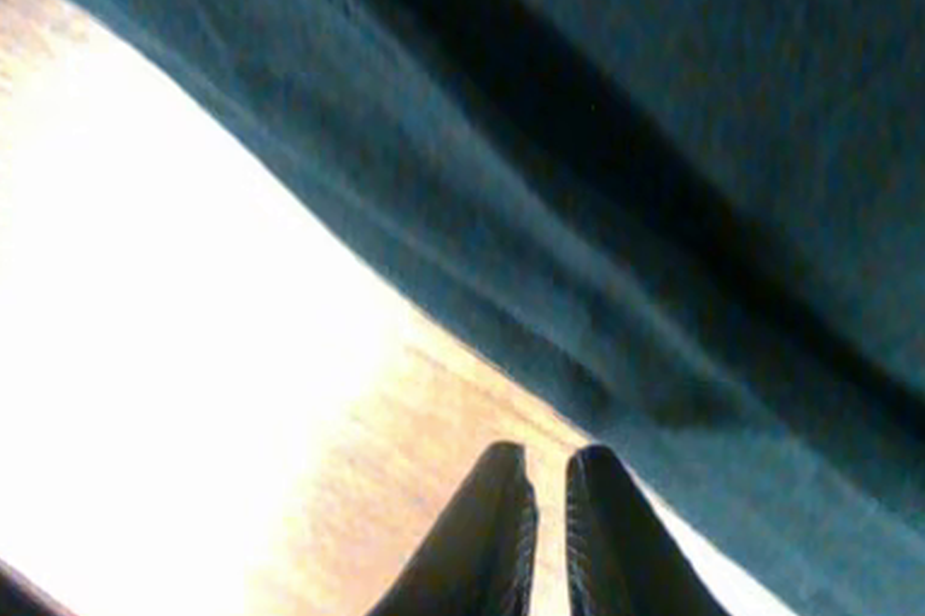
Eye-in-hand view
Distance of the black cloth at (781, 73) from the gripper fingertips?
55 millimetres
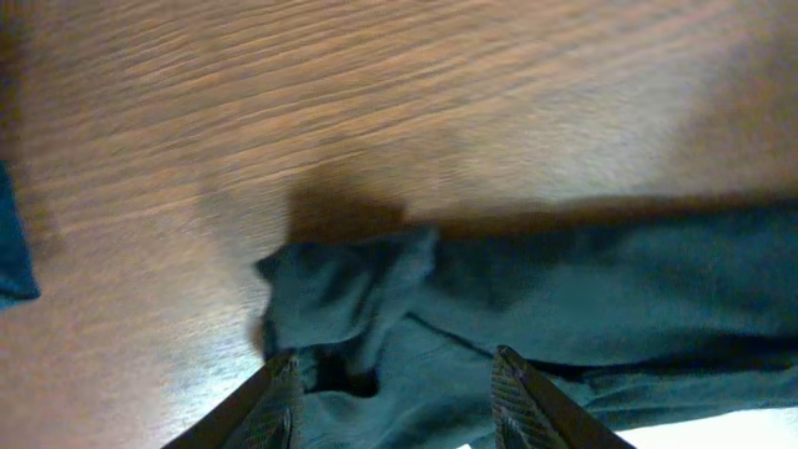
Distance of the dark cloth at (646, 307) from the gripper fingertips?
129 millimetres
